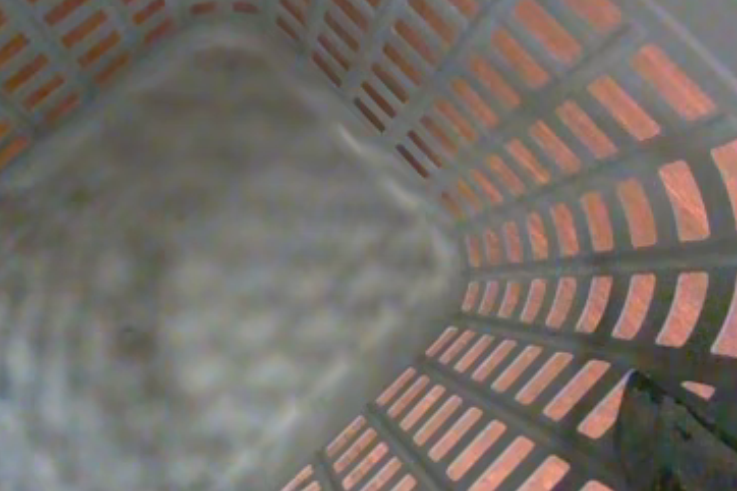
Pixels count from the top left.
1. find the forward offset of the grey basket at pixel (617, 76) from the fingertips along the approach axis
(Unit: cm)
11.9 cm.
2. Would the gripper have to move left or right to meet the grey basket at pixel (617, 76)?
Right.
